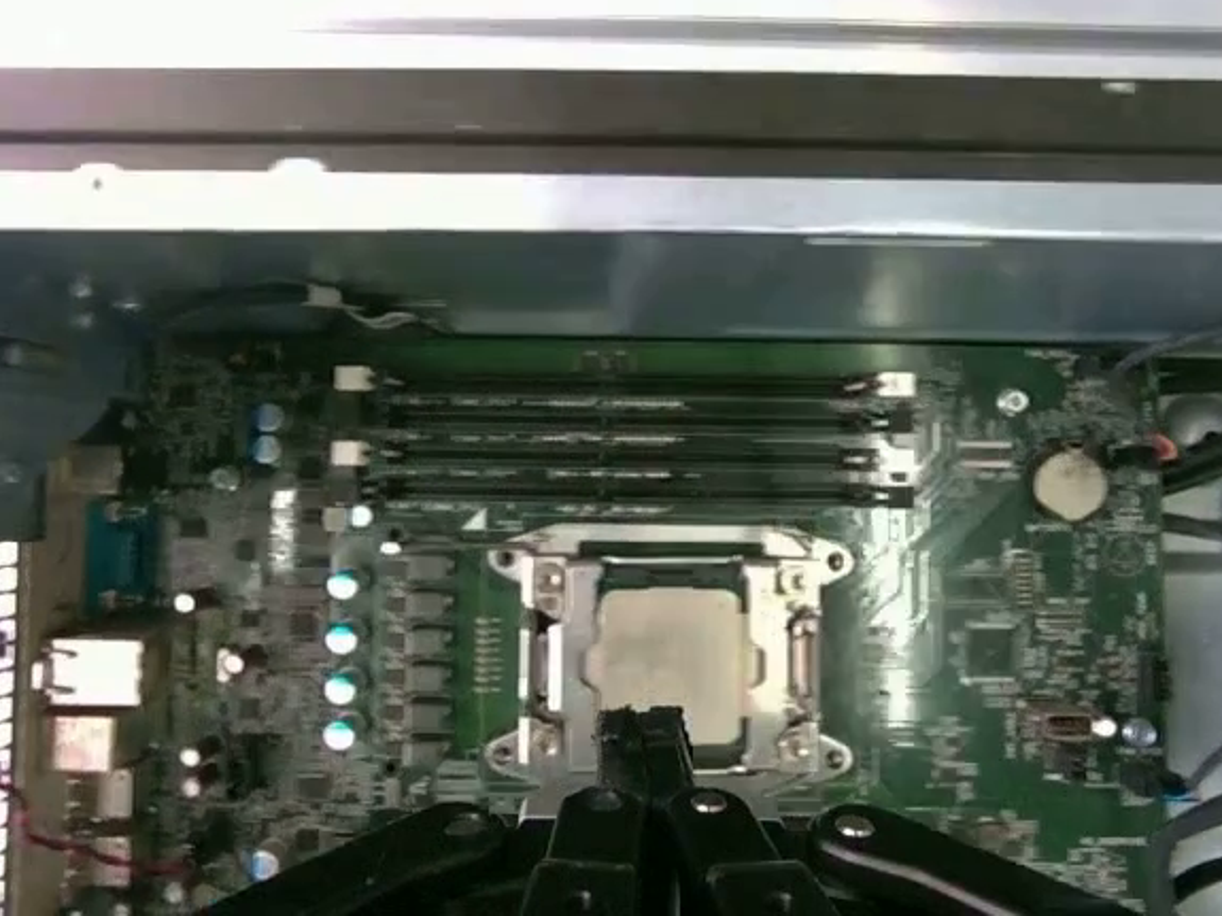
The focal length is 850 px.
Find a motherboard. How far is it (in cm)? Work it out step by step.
Location: (436, 549)
Edges: (154, 625), (1161, 609)
Size in the image = √((1161 − 154)² + (625 − 609)²) = 1007 px
Actual size ≈ 28.4 cm
Depth = focal length × actual size / size in the image = 850 × 28.4 / 1007 = 24.0 cm
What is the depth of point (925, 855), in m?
0.102
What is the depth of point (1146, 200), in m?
0.095
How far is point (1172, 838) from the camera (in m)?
0.222
